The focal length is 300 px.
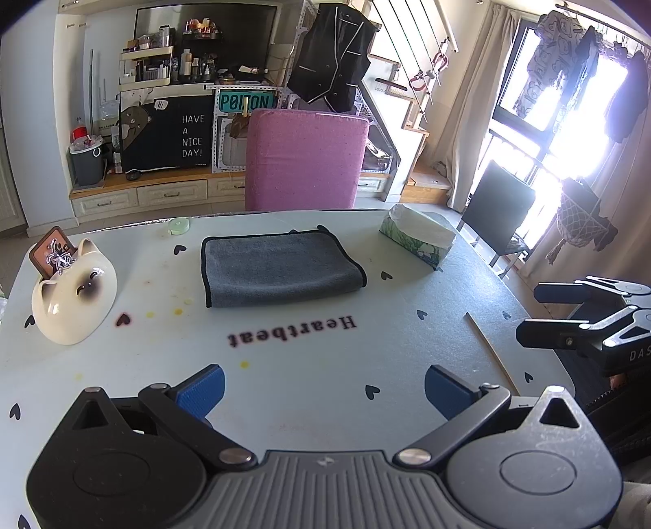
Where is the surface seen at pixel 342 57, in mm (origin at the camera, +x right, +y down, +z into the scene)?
(107, -1405, 1377)

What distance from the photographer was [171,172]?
1689mm

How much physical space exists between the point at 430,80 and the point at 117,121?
2173 millimetres

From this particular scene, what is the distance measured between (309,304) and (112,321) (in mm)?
354

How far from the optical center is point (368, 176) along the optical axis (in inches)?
89.84

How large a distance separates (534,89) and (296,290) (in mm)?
2013

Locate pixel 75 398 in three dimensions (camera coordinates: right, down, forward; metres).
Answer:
(-0.367, 0.150, 0.314)

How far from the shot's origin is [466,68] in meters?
2.021

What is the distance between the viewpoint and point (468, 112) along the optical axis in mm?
2211

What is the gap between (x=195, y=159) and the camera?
1.696 metres

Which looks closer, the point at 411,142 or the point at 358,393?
the point at 358,393

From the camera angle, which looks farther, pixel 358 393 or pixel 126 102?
pixel 126 102

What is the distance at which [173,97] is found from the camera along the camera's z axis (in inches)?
52.44

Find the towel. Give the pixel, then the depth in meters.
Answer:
[281, 267], 0.578 meters

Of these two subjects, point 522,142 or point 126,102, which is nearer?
point 126,102

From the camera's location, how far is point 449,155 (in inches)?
102.24

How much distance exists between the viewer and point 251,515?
0.145 feet

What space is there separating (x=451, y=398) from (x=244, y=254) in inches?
20.85
